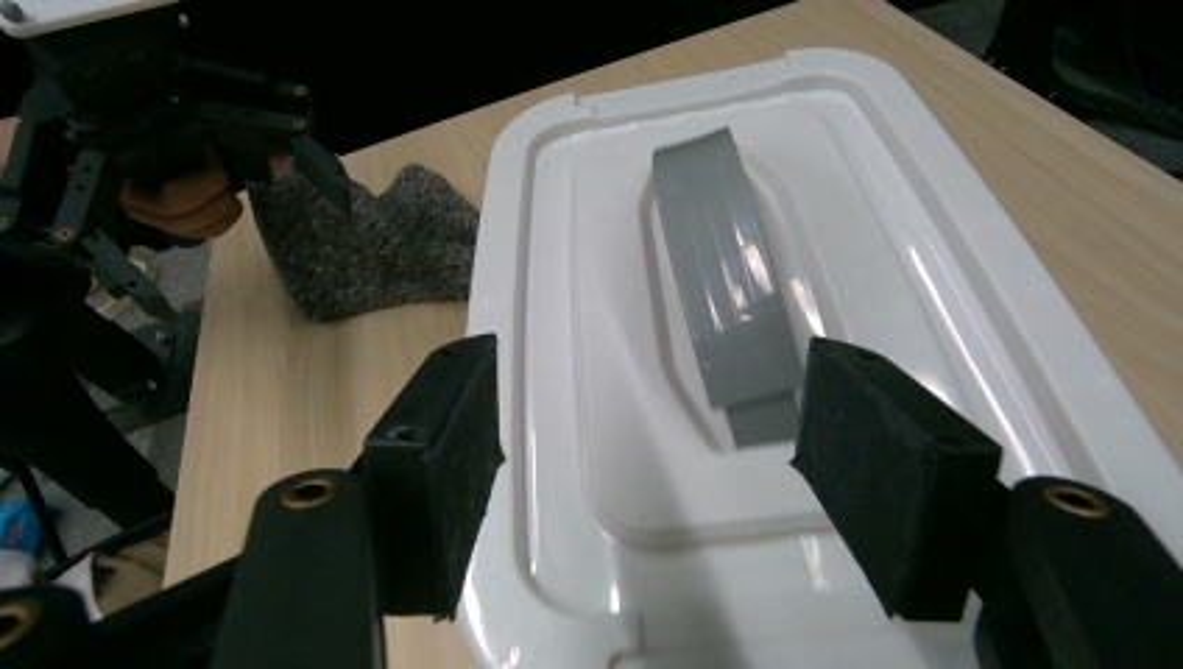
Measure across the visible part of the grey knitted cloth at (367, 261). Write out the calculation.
True size: about 7.6 cm
Edges: (362, 188), (371, 308)
Size in pixels = sqrt((371 - 362)^2 + (308 - 188)^2) = 120 px
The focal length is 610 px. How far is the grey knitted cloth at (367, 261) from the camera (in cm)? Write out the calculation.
Distance from the camera = focal length * true size / size in pixels = 610 * 7.6 / 120 = 38.6 cm
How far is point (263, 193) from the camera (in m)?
0.369
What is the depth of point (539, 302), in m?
0.212
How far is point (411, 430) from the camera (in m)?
0.071
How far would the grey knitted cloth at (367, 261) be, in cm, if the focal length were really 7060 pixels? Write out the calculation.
Distance from the camera = focal length * true size / size in pixels = 7060 * 7.6 / 120 = 447.1 cm
